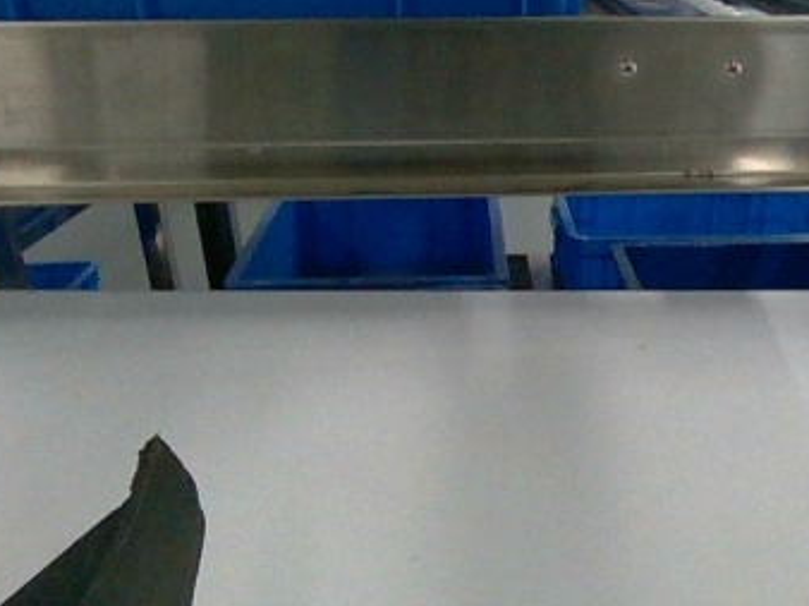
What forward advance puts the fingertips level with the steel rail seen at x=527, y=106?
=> About 0.428 meters.
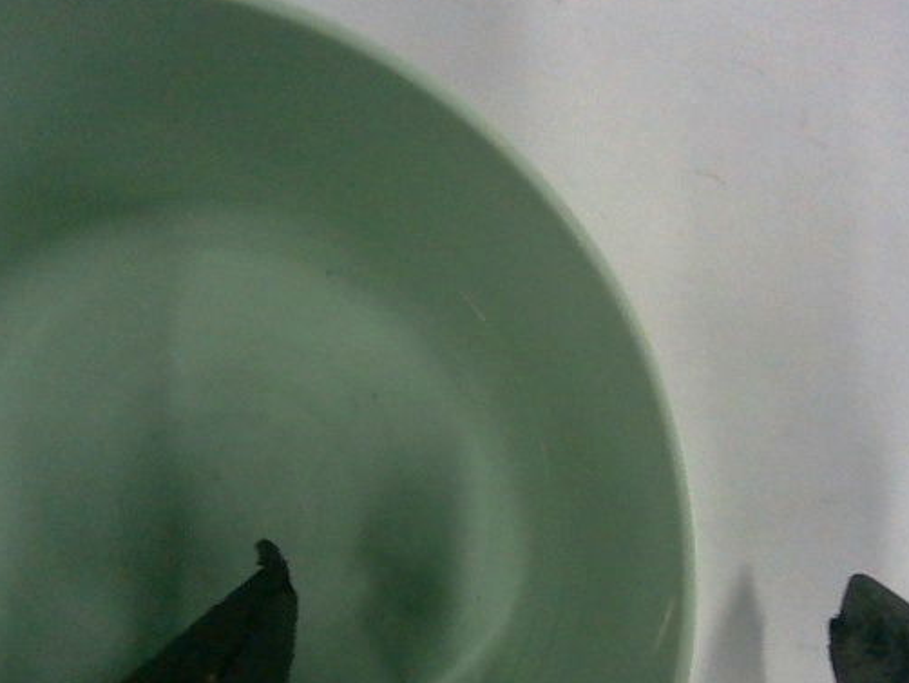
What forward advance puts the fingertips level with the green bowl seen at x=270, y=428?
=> About 0.020 meters.
